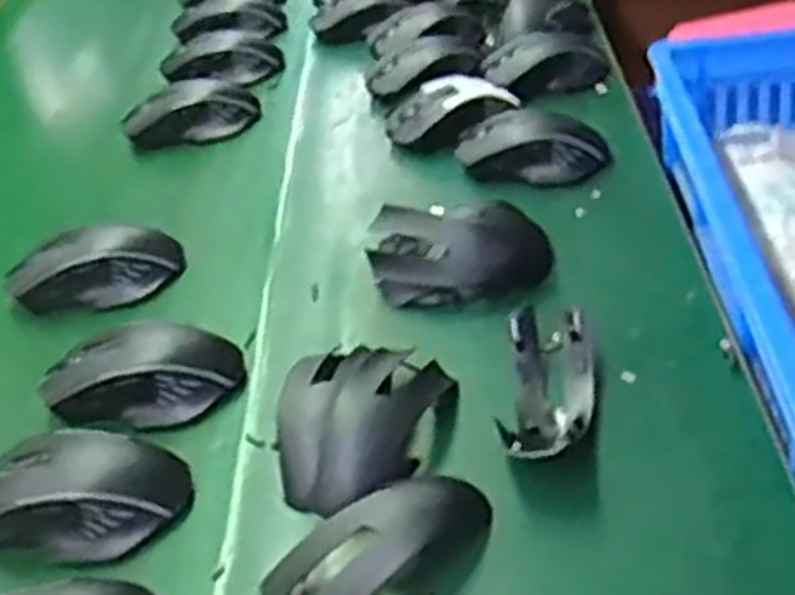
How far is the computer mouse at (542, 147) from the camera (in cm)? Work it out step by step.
Edges: (458, 144), (612, 160)
Real size ≈ 12.6 cm
Size in the image = √((612 - 458)² + (160 - 144)²) = 155 px
Focal length ≈ 1030 px
Depth = focal length · real size / size in the image = 1030 · 12.6 / 155 = 83.7 cm
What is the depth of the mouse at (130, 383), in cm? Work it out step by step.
Edges: (43, 380), (246, 380)
Real size ≈ 12.7 cm
Size in the image = 246 - 43 = 203 px
Depth = focal length · real size / size in the image = 1030 · 12.7 / 203 = 64.4 cm
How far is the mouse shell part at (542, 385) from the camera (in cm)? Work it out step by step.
Edges: (563, 310), (544, 462)
Real size ≈ 8.9 cm
Size in the image = √((563 - 544)² + (462 - 310)²) = 153 px
Depth = focal length · real size / size in the image = 1030 · 8.9 / 153 = 59.9 cm
